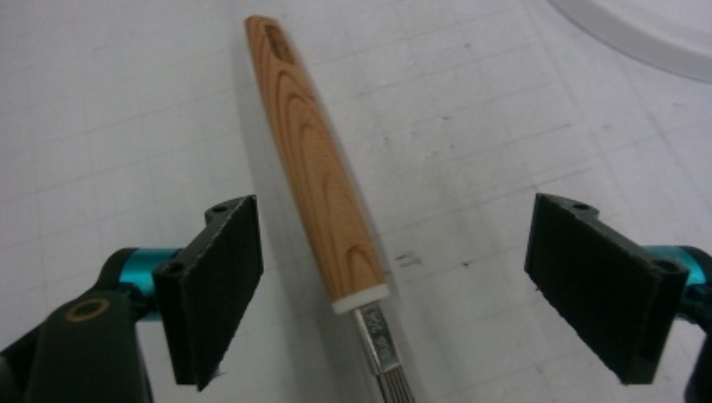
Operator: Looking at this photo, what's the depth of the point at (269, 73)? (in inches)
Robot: 5.4 inches
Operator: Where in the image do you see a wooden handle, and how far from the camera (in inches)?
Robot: (314, 158), 4.8 inches
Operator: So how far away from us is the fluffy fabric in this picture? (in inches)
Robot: Not in the image
